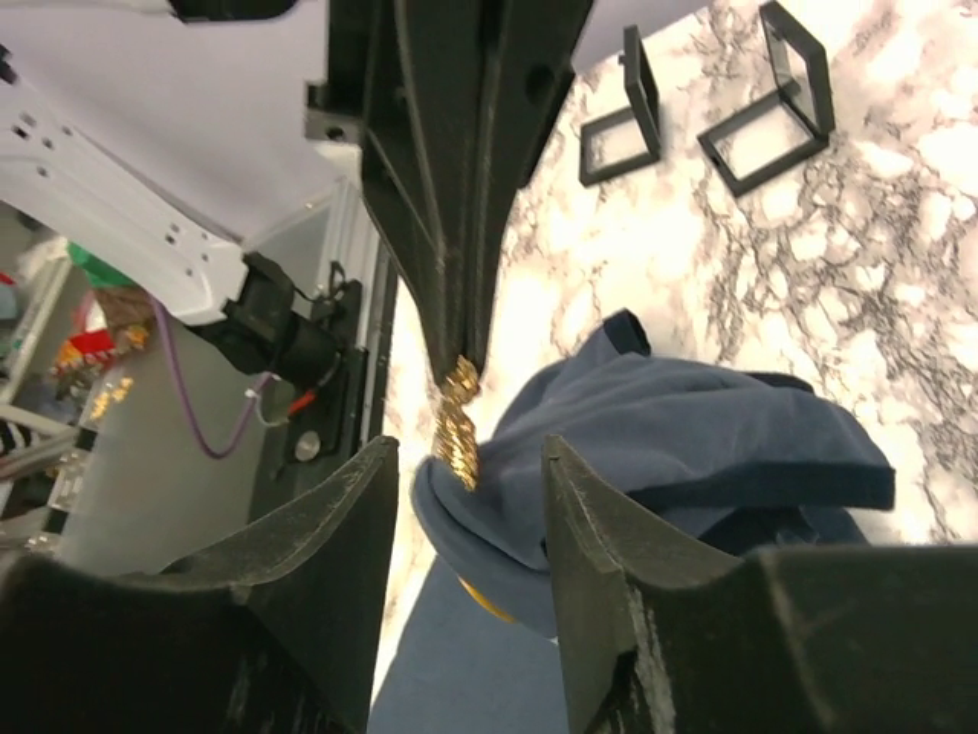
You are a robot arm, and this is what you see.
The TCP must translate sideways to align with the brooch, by 0.003 m left.
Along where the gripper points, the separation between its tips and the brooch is 0.011 m.
